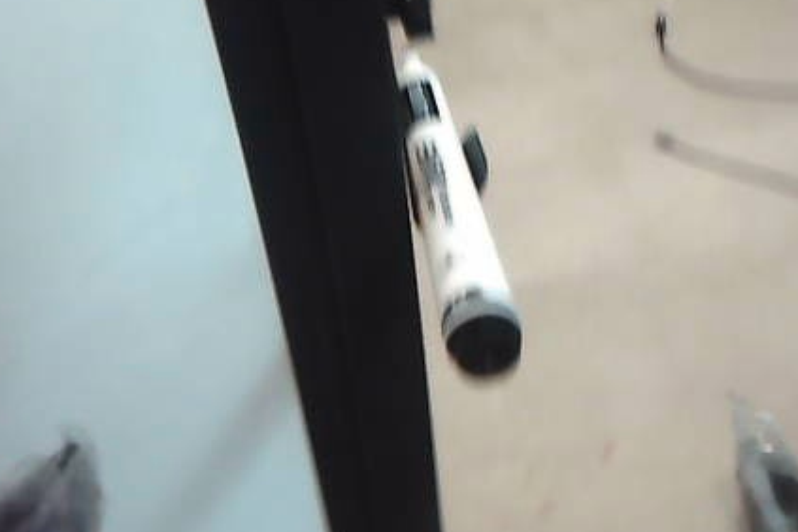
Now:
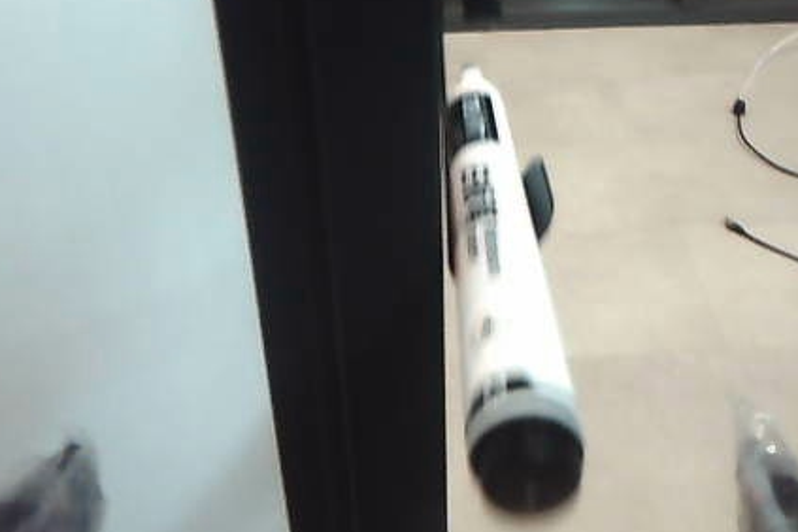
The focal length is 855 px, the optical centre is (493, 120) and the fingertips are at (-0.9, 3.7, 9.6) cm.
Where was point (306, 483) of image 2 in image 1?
[314, 393]
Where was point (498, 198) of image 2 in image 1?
[445, 167]
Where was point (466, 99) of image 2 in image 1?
[411, 87]
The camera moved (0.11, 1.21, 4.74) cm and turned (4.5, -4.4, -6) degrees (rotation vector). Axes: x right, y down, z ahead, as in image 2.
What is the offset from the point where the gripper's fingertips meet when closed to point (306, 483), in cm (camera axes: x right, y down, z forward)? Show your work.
Match in image 1: (314, 393)
Lens distortion: small
Corrected for the turn = (314, 393) rotated by (-4.5, 4.4, 6) degrees = (346, 447)
Parallax in x = 346 - 306 = 40 px
Pixels from centre = 346 - 493 = -147 px
Depth = (focal length * move right - pixels from centre * move ahead) / parallax = (855 * 0.11 - (-147) * 4.74) / 40 = (94.05 - (-696.78)) / 40 = 790.83 / 40 = 19.8 cm
Right of the camera = (x - centre x) * depth / focal length = (306 - 493) * 19.8 / 855 = -4.3 cm
Down from the camera = (y - centre y) * depth / focal length = (483 - 120) * 19.8 / 855 = 8.4 cm
From the fingertips = (right, down, depth) - fingertips = (-4.3, 8.4, 19.8) - (-0.9, 3.7, 9.6) = (-3.4, 4.7, 10.2) cm
If I closed now, would that point be between the fingertips? no
